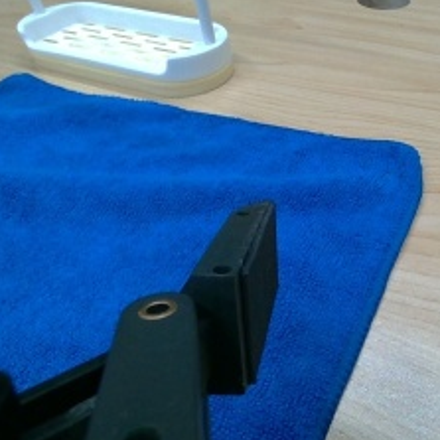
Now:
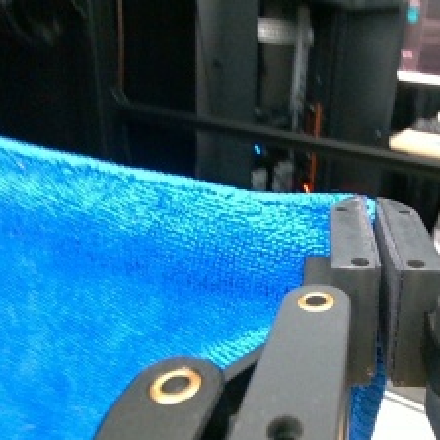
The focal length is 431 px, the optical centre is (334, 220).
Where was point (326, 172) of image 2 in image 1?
out of view
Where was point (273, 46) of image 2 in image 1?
out of view
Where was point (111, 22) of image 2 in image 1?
out of view
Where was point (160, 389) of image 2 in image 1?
on the gripper
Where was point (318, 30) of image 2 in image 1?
out of view
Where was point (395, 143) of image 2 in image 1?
out of view
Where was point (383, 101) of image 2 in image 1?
out of view
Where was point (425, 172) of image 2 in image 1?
out of view
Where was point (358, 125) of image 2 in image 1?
out of view
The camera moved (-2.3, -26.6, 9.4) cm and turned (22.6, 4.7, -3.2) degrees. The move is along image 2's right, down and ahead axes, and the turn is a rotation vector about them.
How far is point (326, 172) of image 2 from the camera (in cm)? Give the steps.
Match in image 1: out of view, so can't triangulate
Estimated depth ≈ 203.9 cm
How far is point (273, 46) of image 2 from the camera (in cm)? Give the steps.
Match in image 1: out of view, so can't triangulate
Estimated depth ≈ 178.9 cm
